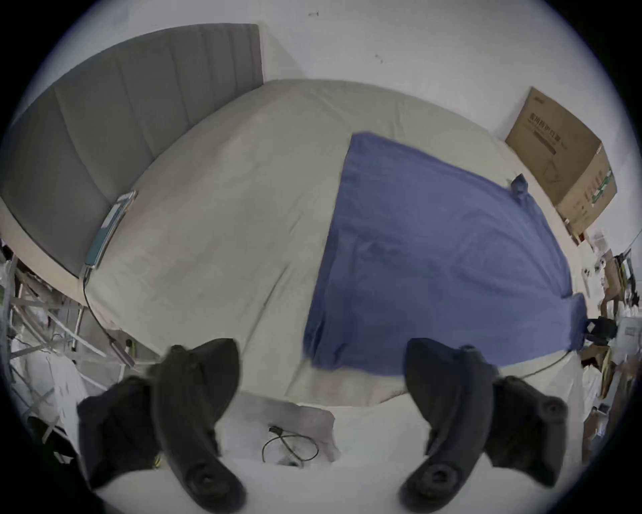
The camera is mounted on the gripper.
Question: Checking: how far is the surface at (x=189, y=119) from my camera right now, in meters?
Answer: 0.365 m

Question: Checking: how far is the surface at (x=293, y=257) from my camera right now, in meters?
Answer: 0.196 m

Question: Checking: how far is the surface at (x=305, y=146) from my camera right now, in meters?
Answer: 0.303 m

Question: Checking: how far is the surface at (x=321, y=105) from my camera right now, in meters?
Answer: 0.429 m

Question: Checking: how far is the surface at (x=320, y=185) from my camera right now, in meters?
Answer: 0.251 m

Question: Checking: how far is the surface at (x=189, y=242) from my camera right now, in meters?
Answer: 0.198 m

Question: Depth to the surface at (x=185, y=243), please. (Unit: meters)
Answer: 0.197 m

Question: Measure how far the surface at (x=321, y=105) and the surface at (x=293, y=257) are from each other. (Unit: meters)
Answer: 0.493 m

